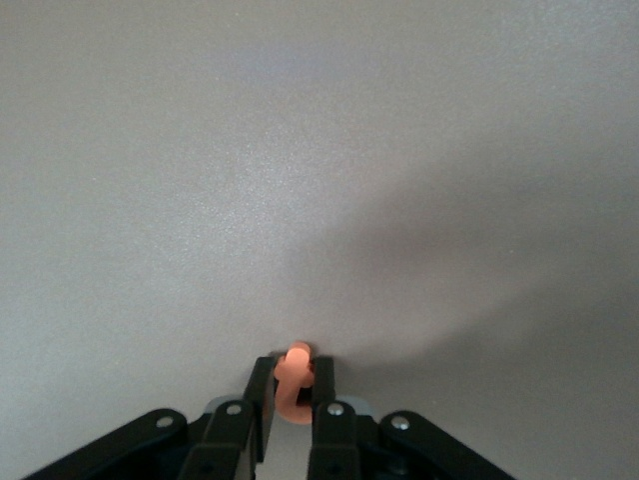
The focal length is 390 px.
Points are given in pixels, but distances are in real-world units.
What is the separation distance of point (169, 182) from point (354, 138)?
8.2cm

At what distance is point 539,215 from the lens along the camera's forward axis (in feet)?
0.472

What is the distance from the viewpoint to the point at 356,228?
156 millimetres

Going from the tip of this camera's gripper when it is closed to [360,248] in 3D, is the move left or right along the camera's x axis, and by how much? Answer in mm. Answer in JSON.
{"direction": "right", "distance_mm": 26}

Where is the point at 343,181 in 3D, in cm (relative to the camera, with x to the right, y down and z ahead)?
(0.9, -2.4, 15.5)

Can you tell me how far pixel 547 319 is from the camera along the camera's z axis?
0.477 feet

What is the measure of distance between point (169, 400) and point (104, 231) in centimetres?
8.2

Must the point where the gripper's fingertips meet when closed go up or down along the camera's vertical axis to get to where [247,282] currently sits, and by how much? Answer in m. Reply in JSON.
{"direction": "up", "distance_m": 0.042}

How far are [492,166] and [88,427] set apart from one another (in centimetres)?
21.5

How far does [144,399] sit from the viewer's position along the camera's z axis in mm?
177

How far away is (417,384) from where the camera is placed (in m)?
0.155

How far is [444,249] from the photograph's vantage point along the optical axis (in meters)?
0.150

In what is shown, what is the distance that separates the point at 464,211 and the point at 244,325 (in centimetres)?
10.2

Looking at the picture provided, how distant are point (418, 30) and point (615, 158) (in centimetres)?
8.6

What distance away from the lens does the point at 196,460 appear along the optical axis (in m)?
0.090

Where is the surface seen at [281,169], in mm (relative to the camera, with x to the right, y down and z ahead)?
(-17, -30, 159)

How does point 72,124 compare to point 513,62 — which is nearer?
point 513,62

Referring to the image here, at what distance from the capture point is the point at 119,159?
17.1cm

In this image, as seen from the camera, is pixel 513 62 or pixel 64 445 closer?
pixel 513 62

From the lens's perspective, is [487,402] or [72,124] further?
[72,124]

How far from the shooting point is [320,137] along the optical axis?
0.156 meters

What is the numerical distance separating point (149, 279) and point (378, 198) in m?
0.107

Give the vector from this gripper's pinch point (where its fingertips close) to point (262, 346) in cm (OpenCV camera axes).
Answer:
(-1.5, -1.5, 0.2)

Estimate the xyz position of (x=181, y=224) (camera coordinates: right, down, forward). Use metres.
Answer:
(-0.061, -0.007, 0.168)

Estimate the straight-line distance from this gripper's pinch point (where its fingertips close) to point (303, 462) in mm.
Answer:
36
